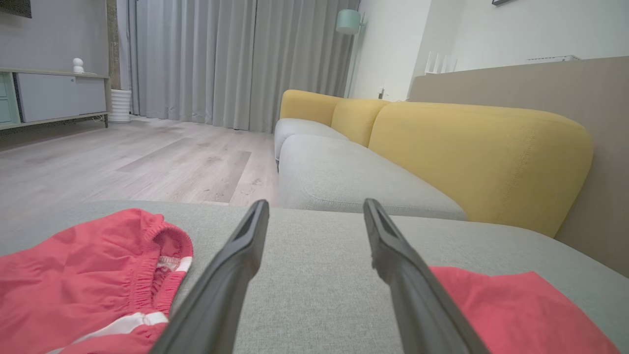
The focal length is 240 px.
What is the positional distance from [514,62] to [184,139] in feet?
8.660

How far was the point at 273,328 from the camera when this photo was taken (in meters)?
0.211

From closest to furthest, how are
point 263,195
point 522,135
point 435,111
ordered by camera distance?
point 522,135 < point 435,111 < point 263,195

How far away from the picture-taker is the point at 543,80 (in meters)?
0.895

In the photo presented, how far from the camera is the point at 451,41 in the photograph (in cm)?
175.1

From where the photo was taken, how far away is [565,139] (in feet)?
2.147

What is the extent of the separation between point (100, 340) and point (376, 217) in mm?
175

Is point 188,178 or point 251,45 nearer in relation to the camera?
point 188,178

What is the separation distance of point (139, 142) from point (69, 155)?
0.555m

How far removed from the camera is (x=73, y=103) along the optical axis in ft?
6.038

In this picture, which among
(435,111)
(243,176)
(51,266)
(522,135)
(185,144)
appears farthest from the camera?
(185,144)

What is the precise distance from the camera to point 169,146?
204.8 cm

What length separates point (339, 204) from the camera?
647 millimetres

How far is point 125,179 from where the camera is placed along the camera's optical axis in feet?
4.303

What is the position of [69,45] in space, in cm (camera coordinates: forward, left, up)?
(204.6, 224.2, 130.3)

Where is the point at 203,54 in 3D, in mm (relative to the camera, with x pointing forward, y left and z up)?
(3116, 1460, 1756)

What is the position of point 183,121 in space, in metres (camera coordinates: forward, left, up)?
(3.329, 1.838, 0.934)

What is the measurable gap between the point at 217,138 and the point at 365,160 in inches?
82.84

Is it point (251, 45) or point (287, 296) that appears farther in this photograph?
point (251, 45)

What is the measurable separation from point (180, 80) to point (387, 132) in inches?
119.20

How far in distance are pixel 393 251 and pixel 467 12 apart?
228.2 cm

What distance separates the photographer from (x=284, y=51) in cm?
326.1

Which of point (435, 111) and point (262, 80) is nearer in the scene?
point (435, 111)
